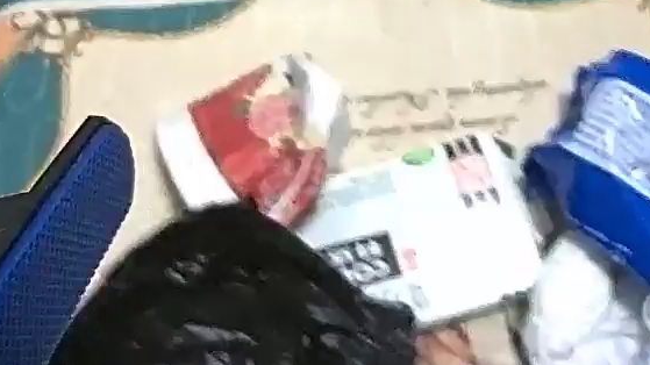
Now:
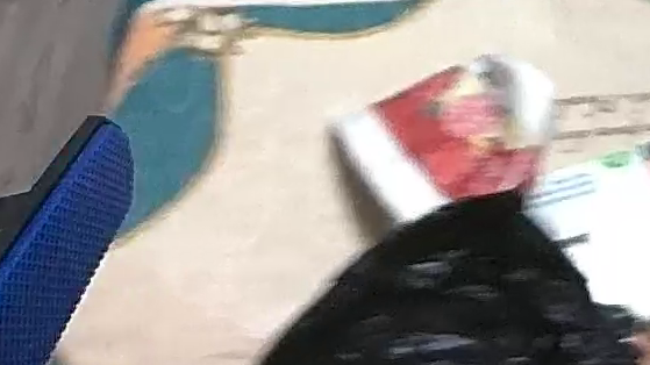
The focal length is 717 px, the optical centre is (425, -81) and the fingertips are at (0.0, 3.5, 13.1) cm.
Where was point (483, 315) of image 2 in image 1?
[247, 311]
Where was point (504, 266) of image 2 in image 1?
[256, 267]
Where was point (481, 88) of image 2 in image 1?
[284, 88]
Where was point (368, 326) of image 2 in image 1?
[148, 317]
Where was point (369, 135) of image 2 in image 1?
[178, 135]
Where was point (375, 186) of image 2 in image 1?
[176, 185]
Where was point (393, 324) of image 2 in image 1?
[169, 317]
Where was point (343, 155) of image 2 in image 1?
[159, 153]
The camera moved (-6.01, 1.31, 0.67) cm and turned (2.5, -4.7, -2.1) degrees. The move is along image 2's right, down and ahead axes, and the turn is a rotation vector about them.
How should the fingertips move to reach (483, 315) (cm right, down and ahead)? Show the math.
Same point in image 1: (247, 311)
Lens distortion: too large to triangulate
Estimated depth ≈ 18.4 cm
Right of the camera ≈ 1.7 cm
Down from the camera ≈ 11.5 cm
From the fingertips = (right, down, depth) − fingertips = (1.7, 11.5, 18.4) − (0.0, 3.5, 13.1) = (1.7, 8.0, 5.3) cm
Between the fingers? no
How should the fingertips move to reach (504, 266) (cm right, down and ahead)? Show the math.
Same point in image 1: (256, 267)
Lens distortion: too large to triangulate
Estimated depth ≈ 18.3 cm
Right of the camera ≈ 2.2 cm
Down from the camera ≈ 9.7 cm
From the fingertips = (right, down, depth) − fingertips = (2.2, 9.7, 18.3) − (0.0, 3.5, 13.1) = (2.2, 6.2, 5.2) cm
Between the fingers? no
